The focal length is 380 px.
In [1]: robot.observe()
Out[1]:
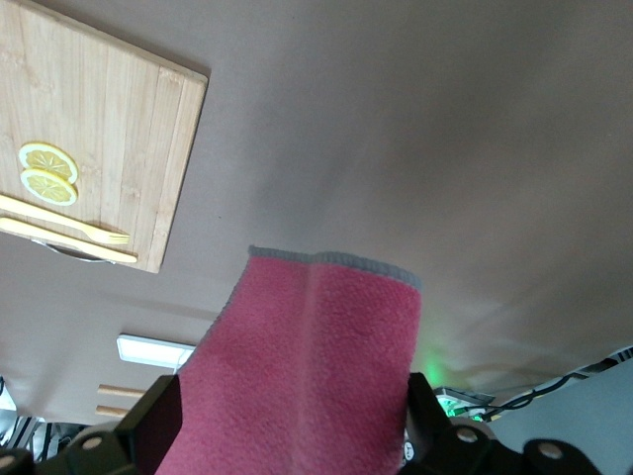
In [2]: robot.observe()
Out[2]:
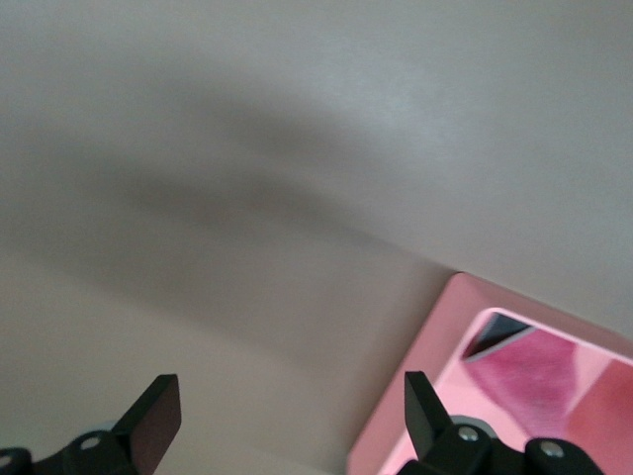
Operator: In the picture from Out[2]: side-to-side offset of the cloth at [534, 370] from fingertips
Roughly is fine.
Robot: 26 centimetres right
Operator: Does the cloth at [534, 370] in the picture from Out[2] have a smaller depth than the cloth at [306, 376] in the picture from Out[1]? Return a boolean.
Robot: false
